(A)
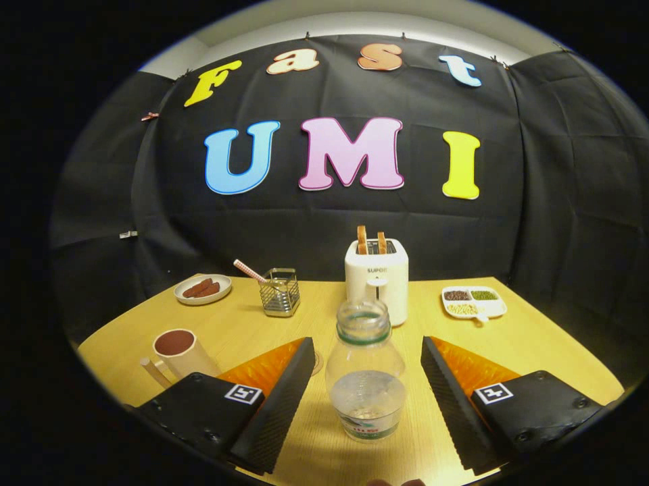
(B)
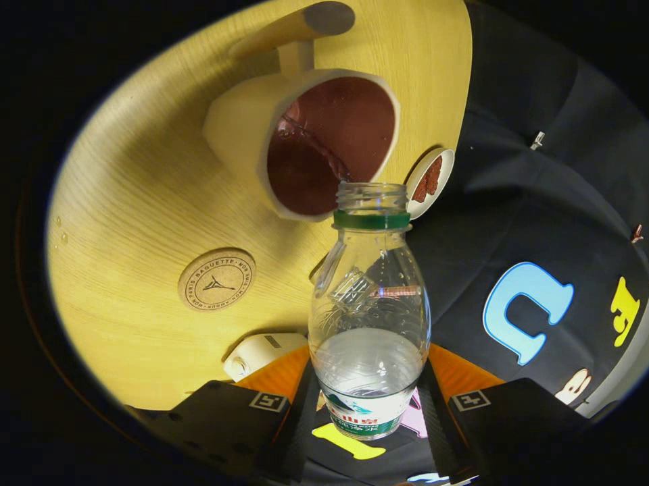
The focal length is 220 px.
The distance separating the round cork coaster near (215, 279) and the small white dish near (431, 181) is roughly 47.6 centimetres.
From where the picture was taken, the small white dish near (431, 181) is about 45.0 centimetres away.
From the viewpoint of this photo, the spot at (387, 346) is 8.2 centimetres away.
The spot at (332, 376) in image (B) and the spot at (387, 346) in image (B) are 3.5 centimetres apart.
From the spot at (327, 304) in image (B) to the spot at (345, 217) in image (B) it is 4.3 centimetres.
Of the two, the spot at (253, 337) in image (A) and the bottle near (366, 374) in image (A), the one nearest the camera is the bottle near (366, 374) in image (A).
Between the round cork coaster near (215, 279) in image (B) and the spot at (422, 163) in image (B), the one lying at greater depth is the spot at (422, 163) in image (B).
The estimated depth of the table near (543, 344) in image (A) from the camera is 20.8 centimetres.
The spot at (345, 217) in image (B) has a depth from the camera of 8.7 centimetres.
